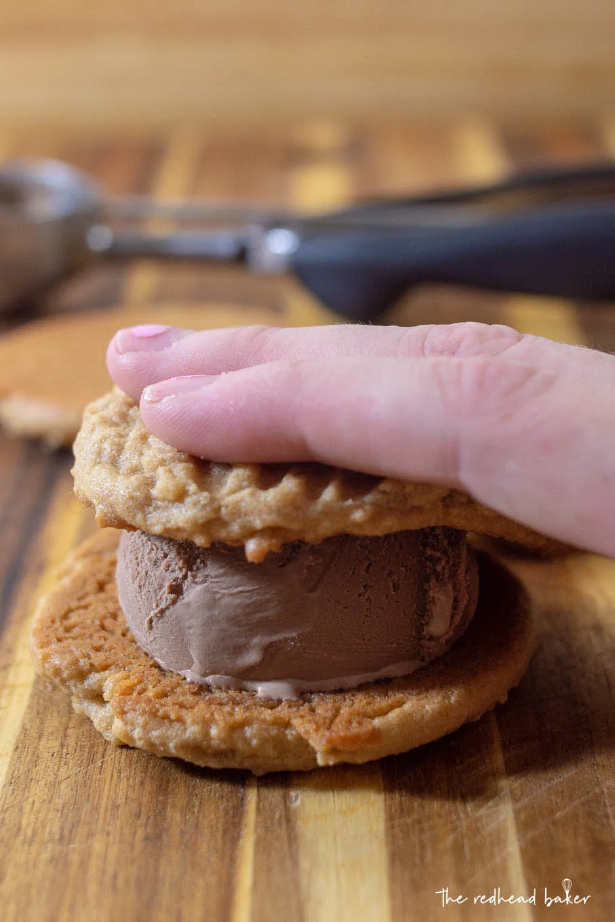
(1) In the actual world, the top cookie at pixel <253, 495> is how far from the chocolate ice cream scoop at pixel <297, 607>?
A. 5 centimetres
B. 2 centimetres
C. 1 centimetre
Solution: B. 2 centimetres
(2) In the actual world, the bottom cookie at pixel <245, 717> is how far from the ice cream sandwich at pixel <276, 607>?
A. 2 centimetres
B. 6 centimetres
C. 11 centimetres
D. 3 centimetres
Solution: A. 2 centimetres
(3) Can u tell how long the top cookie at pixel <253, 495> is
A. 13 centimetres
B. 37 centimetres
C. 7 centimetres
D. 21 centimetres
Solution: C. 7 centimetres
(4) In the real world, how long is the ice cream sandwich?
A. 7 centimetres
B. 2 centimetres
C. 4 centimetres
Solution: A. 7 centimetres
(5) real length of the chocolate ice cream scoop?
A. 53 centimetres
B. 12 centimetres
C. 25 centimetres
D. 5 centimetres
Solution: D. 5 centimetres
